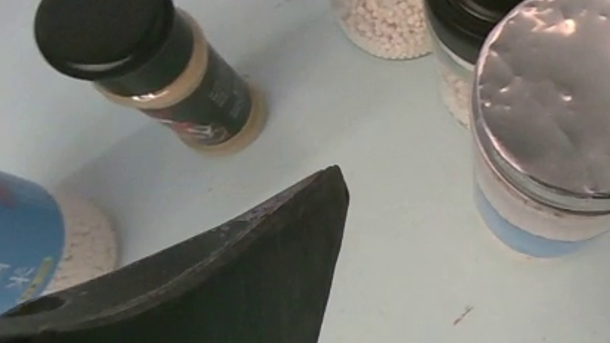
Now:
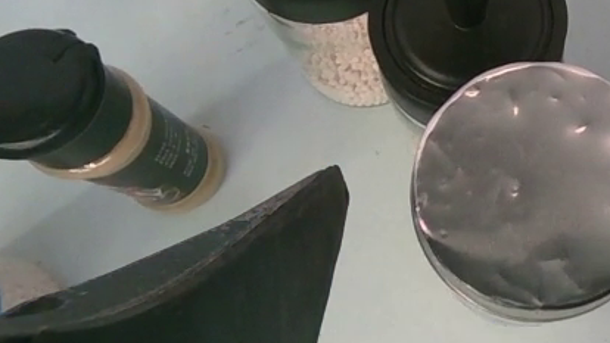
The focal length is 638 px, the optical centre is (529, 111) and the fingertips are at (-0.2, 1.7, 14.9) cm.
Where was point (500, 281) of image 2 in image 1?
[555, 171]
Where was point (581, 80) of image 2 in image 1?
out of view
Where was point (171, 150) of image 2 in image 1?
[222, 89]
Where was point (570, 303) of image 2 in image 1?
out of view
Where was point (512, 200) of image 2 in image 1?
[564, 103]
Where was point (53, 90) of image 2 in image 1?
[128, 17]
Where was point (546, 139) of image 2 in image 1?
[596, 50]
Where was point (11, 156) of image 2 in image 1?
[85, 77]
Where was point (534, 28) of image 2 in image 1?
out of view
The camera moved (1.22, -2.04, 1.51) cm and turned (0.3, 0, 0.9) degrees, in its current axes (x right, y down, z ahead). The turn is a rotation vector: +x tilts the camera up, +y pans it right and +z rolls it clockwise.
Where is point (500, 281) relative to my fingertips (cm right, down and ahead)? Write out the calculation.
Match in image 1: (555, 171)
Lens distortion: small
Corrected for the turn = (555, 171) rotated by (-0.3, 0, -0.9) degrees = (556, 174)
Shift in y = 174 - 281 = -107 px
Pixels from centre = 174 - 111 = 63 px
Depth = (focal length · move down - pixels from centre · move ahead) / shift = (638 · (-2.04) - 63 · 1.51) / (-107) = (-1301.52 - 95.13) / (-107) = -1396.65 / (-107) = 13.1 cm
Right of the camera = (x - centre x) · depth / focal length = (500 - 529) · 13.1 / 638 = -0.6 cm
Down from the camera = (y - centre y) · depth / focal length = (281 - 111) · 13.1 / 638 = 3.5 cm
Offset = (right, down, depth) - fingertips = (-0.6, 3.5, 13.1) - (-0.2, 1.7, 14.9) = (-0.4, 1.8, -1.8) cm
Between the fingers? maybe
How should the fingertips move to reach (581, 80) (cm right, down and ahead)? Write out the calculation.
Match in image 1: out of view, so can't triangulate
Estimated depth ≈ 14.6 cm
Right of the camera = (x - centre x) · depth / focal length = (581 - 529) · 14.6 / 638 = 1.2 cm
Down from the camera = (y - centre y) · depth / focal length = (80 - 111) · 14.6 / 638 = -0.7 cm
Offset = (right, down, depth) - fingertips = (1.2, -0.7, 14.6) - (-0.2, 1.7, 14.9) = (1.4, -2.4, -0.3) cm
Between the fingers? no
